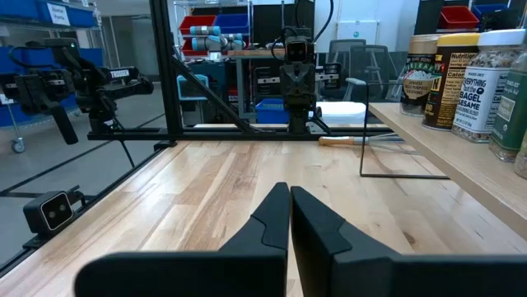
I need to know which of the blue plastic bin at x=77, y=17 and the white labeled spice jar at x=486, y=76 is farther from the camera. the blue plastic bin
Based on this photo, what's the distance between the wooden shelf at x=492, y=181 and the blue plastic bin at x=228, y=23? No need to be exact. 2.67 m
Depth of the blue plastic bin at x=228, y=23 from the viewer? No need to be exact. 2.51 m
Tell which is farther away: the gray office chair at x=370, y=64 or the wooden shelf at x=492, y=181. the gray office chair
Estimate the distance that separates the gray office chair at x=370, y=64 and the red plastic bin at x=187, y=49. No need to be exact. 2.31 m
